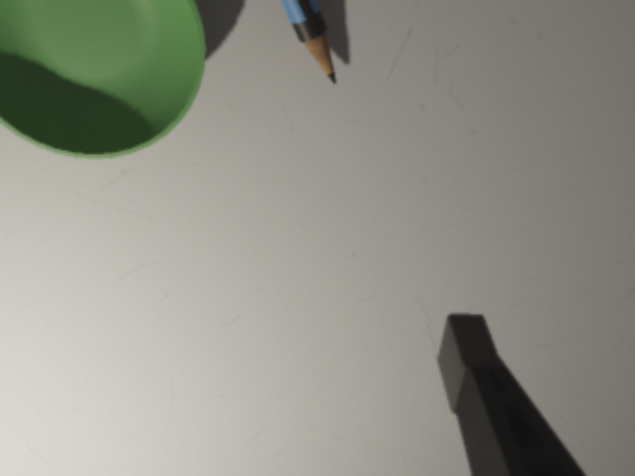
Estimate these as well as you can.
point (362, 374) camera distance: 0.558 m.
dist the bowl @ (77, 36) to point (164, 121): 0.069 m.
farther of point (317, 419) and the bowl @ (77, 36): Point (317, 419).
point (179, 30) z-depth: 0.361 m.
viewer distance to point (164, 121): 0.379 m.
